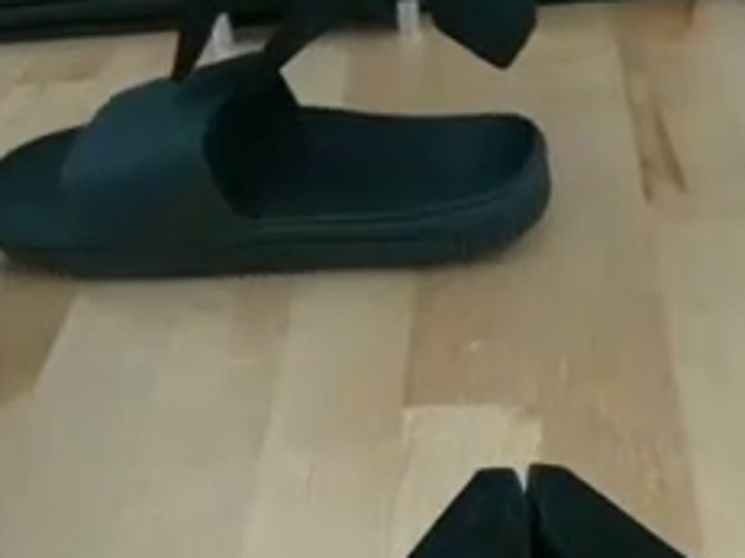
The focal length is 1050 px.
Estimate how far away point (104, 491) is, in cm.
35.0
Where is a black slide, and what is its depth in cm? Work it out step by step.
Location: (214, 182)
Edges: (257, 59), (266, 272)
Span in the image = √((266 - 257)² + (272 - 59)²) = 213 px
Actual span ≈ 8.5 cm
Depth = focal length × actual span / span in the image = 1050 × 8.5 / 213 = 41.9 cm
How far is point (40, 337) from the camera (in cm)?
41.3
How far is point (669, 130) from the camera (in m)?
0.479
